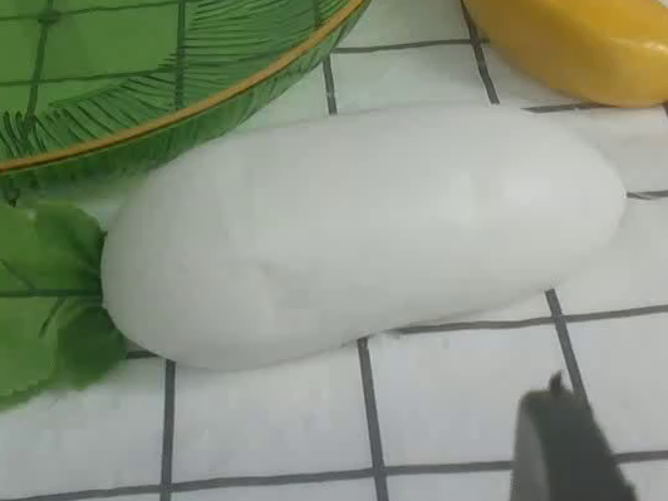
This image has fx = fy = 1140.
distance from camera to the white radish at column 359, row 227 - 0.251 m.
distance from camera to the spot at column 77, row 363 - 0.266 m.
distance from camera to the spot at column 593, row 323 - 0.284 m.
